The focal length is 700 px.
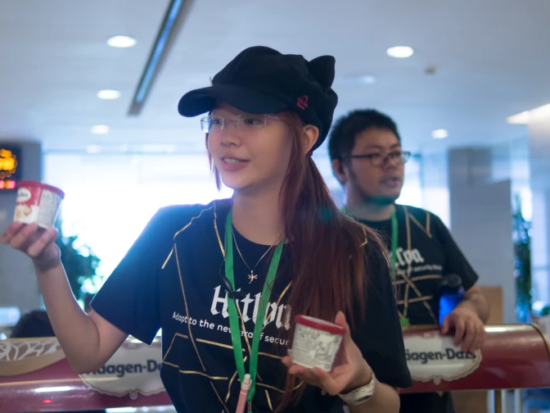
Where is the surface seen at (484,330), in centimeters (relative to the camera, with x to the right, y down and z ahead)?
(60, 36, 203)

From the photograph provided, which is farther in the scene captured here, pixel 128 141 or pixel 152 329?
pixel 128 141

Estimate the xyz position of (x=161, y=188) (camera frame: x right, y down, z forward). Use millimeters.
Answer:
(-1834, -285, 11313)

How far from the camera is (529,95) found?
7776mm

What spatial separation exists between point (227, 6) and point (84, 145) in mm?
6352

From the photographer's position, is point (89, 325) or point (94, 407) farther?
point (94, 407)

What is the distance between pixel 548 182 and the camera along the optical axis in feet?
28.3

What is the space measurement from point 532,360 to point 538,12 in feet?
12.0

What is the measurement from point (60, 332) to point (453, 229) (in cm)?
1043

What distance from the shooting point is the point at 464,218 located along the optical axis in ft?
36.9

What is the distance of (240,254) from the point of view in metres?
1.43

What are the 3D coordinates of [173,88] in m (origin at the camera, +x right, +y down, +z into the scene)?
(-1.03, -1.19, 7.06)

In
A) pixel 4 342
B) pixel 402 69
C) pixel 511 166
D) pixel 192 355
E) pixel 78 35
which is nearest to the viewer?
pixel 192 355

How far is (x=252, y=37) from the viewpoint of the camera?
17.7 ft

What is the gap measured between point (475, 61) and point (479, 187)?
17.4ft

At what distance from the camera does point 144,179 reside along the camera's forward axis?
11.2 metres

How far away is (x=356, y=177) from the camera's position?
2529 millimetres

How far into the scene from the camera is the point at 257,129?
140 cm

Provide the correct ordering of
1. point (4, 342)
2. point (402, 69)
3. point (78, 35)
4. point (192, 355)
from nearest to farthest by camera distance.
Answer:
point (192, 355)
point (4, 342)
point (78, 35)
point (402, 69)

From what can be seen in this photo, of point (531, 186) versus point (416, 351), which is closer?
point (416, 351)

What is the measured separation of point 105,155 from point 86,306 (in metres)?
7.08

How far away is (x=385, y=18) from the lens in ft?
16.4

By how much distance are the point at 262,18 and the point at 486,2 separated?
1.52 meters
